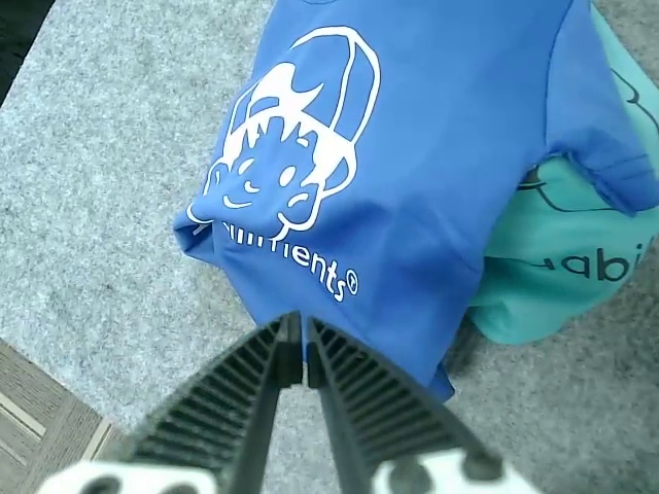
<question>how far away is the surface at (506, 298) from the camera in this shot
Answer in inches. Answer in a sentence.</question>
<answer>The surface at (506, 298) sits 9.2 inches from the camera.</answer>
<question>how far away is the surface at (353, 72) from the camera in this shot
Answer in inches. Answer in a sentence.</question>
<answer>The surface at (353, 72) sits 8.7 inches from the camera.</answer>
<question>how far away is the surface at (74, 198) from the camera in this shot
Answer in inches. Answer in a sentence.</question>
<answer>The surface at (74, 198) sits 13.5 inches from the camera.</answer>
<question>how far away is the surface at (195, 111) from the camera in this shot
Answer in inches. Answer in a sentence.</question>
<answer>The surface at (195, 111) sits 12.9 inches from the camera.</answer>
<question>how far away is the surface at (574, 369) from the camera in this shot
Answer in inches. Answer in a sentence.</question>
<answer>The surface at (574, 369) sits 10.2 inches from the camera.</answer>
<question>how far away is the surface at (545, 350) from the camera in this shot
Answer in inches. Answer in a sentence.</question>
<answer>The surface at (545, 350) sits 10.4 inches from the camera.</answer>
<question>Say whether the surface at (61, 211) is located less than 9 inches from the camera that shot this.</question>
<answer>No.</answer>
